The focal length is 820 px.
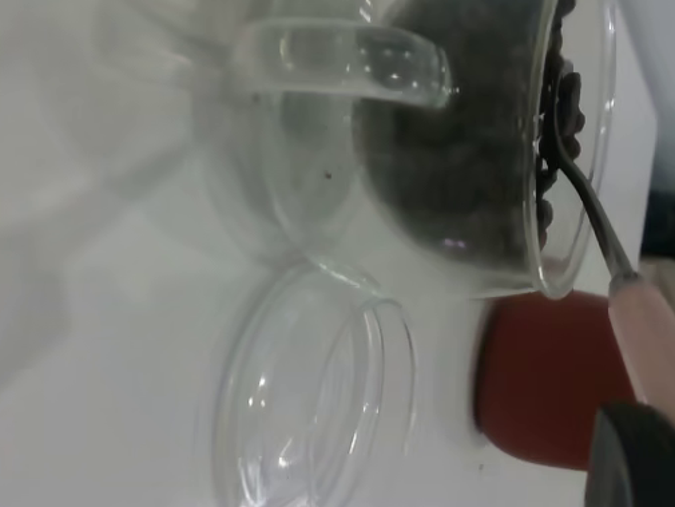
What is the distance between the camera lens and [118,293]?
18.5 centimetres

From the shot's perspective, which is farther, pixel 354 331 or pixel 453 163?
pixel 354 331

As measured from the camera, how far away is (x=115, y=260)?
0.600 feet

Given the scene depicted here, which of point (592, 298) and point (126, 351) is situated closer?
point (126, 351)

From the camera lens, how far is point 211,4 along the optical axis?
0.202 meters

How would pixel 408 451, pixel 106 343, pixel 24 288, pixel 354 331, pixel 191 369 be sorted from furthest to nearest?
pixel 408 451 > pixel 354 331 > pixel 191 369 > pixel 106 343 > pixel 24 288

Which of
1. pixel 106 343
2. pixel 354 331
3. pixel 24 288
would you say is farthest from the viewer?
pixel 354 331

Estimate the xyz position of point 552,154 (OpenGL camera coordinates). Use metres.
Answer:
(0.049, 0.022, -0.185)

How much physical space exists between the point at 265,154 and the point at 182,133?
0.113 ft

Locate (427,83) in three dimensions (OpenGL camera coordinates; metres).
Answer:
(0.018, 0.034, -0.164)

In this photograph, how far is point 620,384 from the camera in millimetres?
373

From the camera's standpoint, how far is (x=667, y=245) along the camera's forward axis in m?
1.208

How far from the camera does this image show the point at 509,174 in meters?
0.172

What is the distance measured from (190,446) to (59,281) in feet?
0.216

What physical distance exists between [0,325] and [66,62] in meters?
0.053

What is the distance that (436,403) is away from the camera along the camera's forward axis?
0.371 m

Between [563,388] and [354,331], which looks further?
[563,388]

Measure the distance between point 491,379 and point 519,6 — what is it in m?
0.261

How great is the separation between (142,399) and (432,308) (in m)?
0.179

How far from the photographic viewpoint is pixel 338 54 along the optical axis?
157 mm

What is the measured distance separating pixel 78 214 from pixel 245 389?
82 mm

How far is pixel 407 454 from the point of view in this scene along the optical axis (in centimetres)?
34.7

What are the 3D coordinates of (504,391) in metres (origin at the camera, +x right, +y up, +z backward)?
(0.082, -0.068, -0.398)
